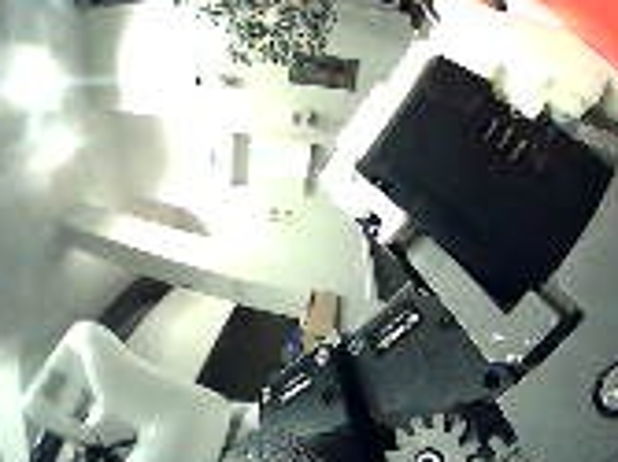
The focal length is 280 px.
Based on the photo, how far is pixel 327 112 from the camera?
308.5cm

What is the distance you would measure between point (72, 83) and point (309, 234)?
385.2 cm

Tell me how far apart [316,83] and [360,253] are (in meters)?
2.109

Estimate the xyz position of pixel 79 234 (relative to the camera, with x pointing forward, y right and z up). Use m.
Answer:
(3.114, -3.127, -0.198)

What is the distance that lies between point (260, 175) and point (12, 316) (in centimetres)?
394.2

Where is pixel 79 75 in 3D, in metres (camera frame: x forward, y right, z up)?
(2.598, -3.089, 2.029)

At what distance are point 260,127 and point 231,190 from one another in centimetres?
119.3

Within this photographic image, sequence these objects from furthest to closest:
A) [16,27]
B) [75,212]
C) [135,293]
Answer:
1. [135,293]
2. [75,212]
3. [16,27]

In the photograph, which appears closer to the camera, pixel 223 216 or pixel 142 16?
pixel 142 16

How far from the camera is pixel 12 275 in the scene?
7.448 feet

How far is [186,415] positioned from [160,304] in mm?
4897

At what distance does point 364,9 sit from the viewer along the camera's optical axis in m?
2.356

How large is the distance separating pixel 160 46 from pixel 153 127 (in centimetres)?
123.0

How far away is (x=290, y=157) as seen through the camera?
3671mm

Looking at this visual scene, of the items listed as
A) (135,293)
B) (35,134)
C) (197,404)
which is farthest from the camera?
(135,293)

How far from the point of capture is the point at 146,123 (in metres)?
3.375

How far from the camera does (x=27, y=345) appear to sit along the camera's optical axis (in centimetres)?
256.5

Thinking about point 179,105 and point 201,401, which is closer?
point 201,401

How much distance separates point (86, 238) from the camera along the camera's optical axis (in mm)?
3129

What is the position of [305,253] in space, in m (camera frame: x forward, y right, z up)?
(3.471, -0.038, -0.274)

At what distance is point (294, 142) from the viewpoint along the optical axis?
11.106 feet

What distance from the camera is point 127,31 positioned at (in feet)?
7.934

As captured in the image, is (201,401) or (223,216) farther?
(223,216)
